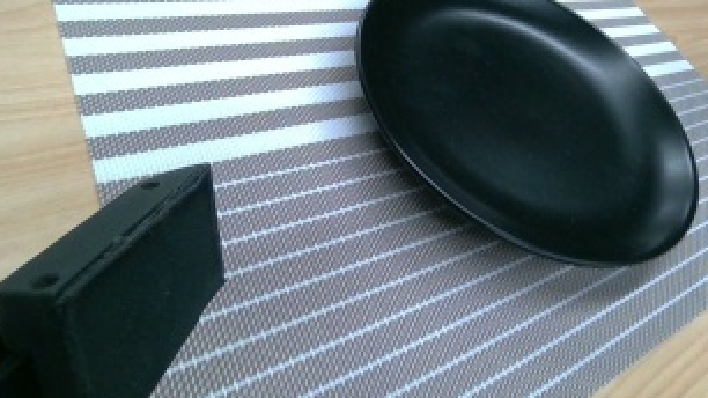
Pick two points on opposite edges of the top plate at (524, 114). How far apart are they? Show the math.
Actual size ≈ 20.4 cm
Edge pixels: (371, 0), (682, 233)
Apparent size = √((682 - 371)² + (233 - 0)²) = 389 px
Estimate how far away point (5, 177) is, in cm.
17.9
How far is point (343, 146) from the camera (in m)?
0.244
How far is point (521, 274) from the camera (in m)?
0.239
